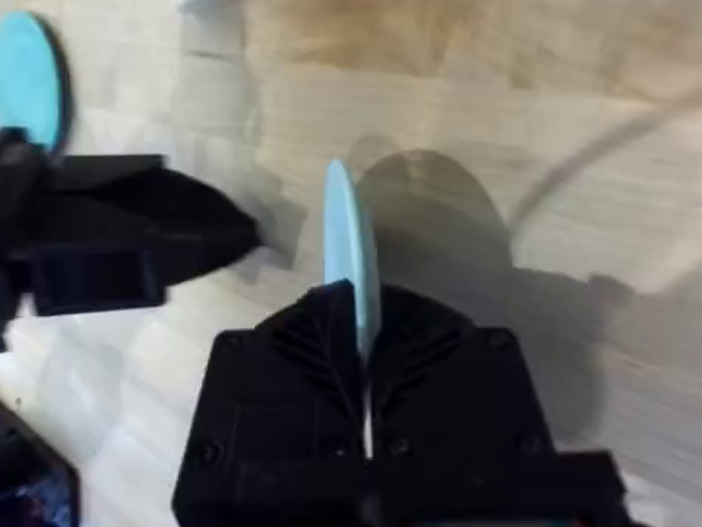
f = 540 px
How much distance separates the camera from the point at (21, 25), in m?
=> 0.410
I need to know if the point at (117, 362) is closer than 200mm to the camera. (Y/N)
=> N
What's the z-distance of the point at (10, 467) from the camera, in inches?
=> 20.8
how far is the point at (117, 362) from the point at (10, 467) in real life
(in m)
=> 0.213
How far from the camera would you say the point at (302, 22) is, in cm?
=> 26.0
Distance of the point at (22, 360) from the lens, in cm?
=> 54.0
